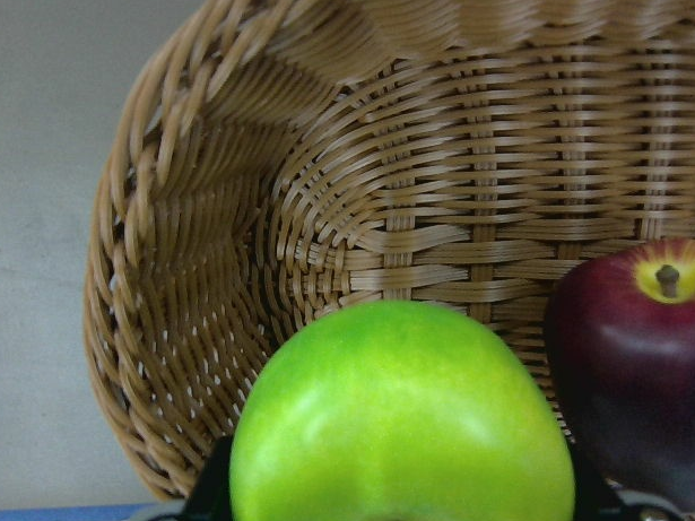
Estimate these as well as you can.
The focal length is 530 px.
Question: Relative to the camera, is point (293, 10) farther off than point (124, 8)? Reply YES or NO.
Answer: NO.

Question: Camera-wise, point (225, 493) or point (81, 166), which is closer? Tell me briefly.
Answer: Should be point (225, 493).

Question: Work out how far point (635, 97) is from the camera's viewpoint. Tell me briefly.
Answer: Depth: 19.5 centimetres.

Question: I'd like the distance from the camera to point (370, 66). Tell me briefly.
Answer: The depth is 18.1 centimetres.

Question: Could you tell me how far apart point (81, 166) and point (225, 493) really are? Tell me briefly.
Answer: It comes to 14.7 centimetres.

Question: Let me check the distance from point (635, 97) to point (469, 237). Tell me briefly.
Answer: ~8.0 centimetres

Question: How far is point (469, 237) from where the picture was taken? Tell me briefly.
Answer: 20.7 centimetres, roughly.

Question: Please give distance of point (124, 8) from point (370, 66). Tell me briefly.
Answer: Around 9.1 centimetres, point to point.

